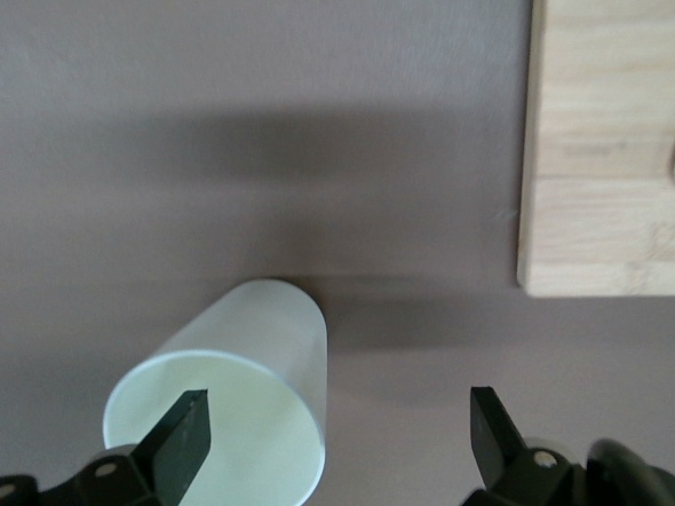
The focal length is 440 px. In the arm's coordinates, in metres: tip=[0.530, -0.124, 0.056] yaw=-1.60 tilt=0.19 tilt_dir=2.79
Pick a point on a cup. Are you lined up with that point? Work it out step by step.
Cup: at (253, 350)
Where the gripper would land: (353, 316)
Gap right in the picture ≈ -0.027 m
Gap up in the picture ≈ 0.024 m, ignoring height (the point only appears below the landing spot because of the viewpoint)
Picture right, in the arm's axes = (cos(yaw), sin(yaw)) = (cos(-1.60), sin(-1.60)) = (-0.029, -1.000)
Picture up, in the arm's axes = (-sin(yaw), cos(yaw)) = (1.000, -0.029)
Move = gap right × picture right + gap up × picture up = -0.027 × (-0.029, -1.000) + 0.024 × (1.000, -0.029) = (0.025, 0.026) m
Target = tip + move = (0.530, -0.124) + (0.025, 0.026) = (0.555, -0.098) m
Length of the move = √(0.025² + 0.026²) = 0.036 m
Lined up (within 0.02 m)? 0.036 ≥ 0.02, so no
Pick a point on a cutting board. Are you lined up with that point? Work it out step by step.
Cutting board: at (629, 30)
Where the gripper would land: (353, 316)
Gap right in the picture ≈ 0.108 m
Gap up in the picture ≈ 0.129 m
Picture right, in the arm's axes = (cos(yaw), sin(yaw)) = (cos(-1.60), sin(-1.60)) = (-0.029, -1.000)
Picture up, in the arm's axes = (-sin(yaw), cos(yaw)) = (1.000, -0.029)
Move = gap right × picture right + gap up × picture up = 0.108 × (-0.029, -1.000) + 0.129 × (1.000, -0.029) = (0.126, -0.112) m
Target = tip + move = (0.530, -0.124) + (0.126, -0.112) = (0.656, -0.236) m
Length of the move = √(0.126² + (-0.112)²) = 0.169 m
Lined up (within 0.02 m)? 0.169 ≥ 0.02, so no
